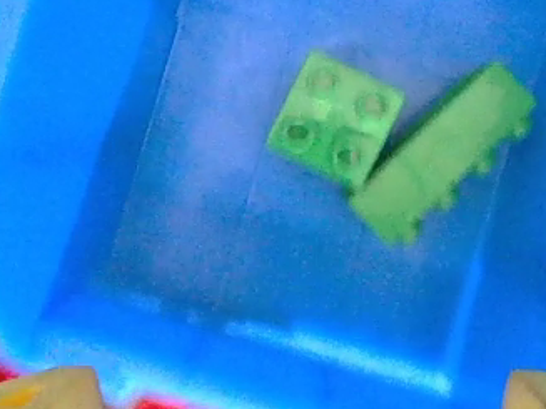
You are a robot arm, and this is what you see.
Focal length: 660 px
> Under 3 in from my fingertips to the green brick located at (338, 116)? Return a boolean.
False
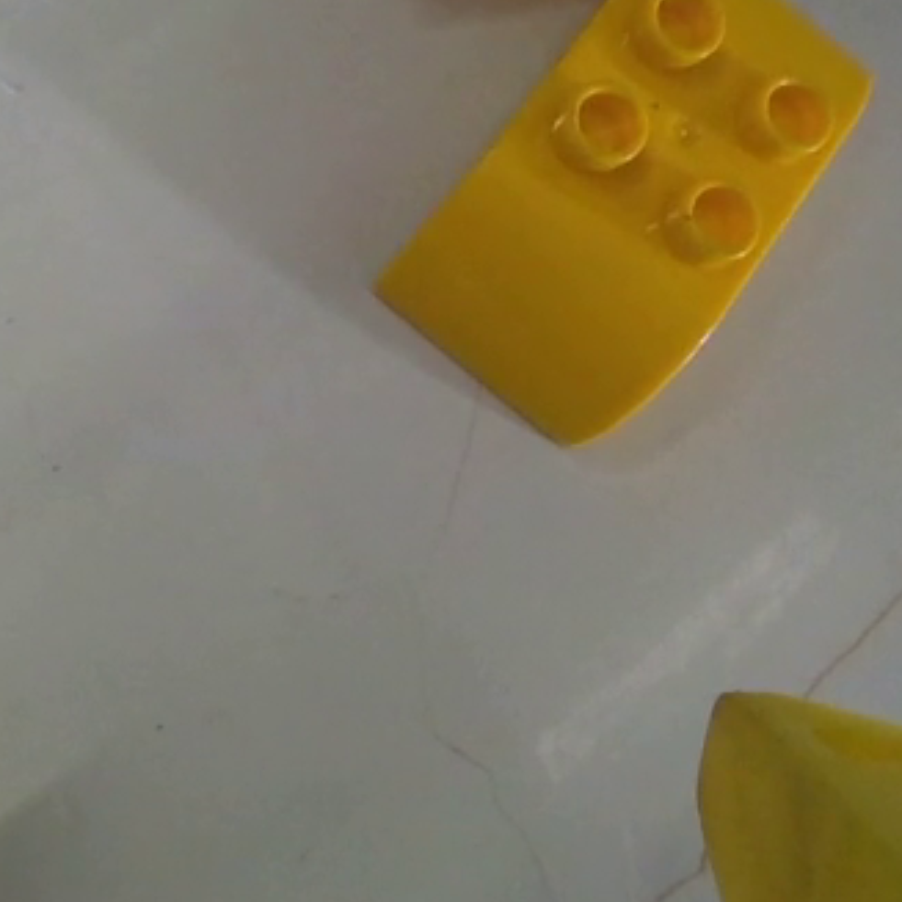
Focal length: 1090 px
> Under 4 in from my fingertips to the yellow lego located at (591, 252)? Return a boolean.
True
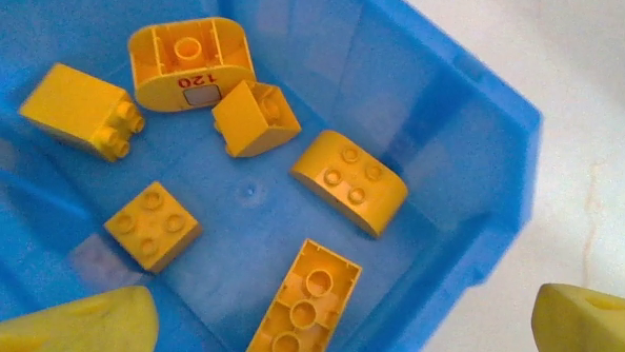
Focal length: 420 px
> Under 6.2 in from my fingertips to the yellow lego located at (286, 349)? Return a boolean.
True
